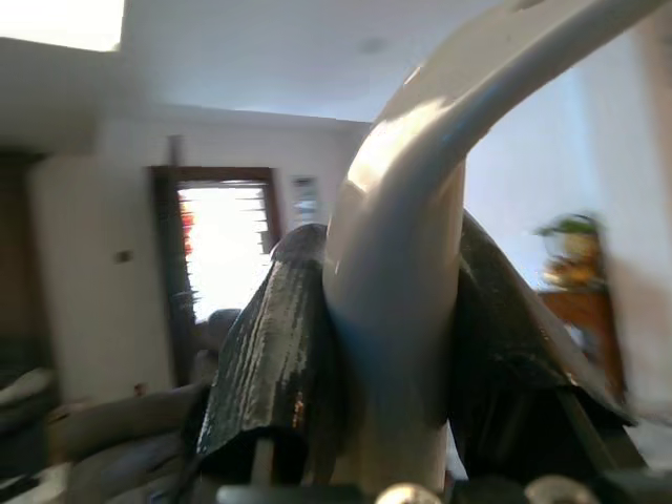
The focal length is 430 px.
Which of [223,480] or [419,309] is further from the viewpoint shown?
[223,480]

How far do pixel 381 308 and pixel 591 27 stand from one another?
0.085 metres

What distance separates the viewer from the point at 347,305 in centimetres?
6.6

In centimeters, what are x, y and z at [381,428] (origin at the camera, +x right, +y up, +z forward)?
(0.8, -3.1, 7.3)

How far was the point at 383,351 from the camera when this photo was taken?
0.218ft

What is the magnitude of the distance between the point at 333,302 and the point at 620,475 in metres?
0.067

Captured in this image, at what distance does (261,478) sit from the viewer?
3.82 inches

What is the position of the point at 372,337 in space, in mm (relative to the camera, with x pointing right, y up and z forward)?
(6, -14, 66)

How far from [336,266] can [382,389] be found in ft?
0.072

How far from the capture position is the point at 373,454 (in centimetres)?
7.3

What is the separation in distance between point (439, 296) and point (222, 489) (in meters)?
0.073

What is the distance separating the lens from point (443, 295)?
6.3 centimetres

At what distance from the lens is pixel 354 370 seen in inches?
2.74

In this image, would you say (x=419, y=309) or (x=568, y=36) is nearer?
(x=419, y=309)

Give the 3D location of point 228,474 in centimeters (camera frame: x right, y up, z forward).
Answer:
(-2.5, -5.3, 9.9)

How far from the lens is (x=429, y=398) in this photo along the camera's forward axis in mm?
70

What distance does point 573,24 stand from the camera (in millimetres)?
97

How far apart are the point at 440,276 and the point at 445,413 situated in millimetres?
26

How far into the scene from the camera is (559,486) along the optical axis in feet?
0.258
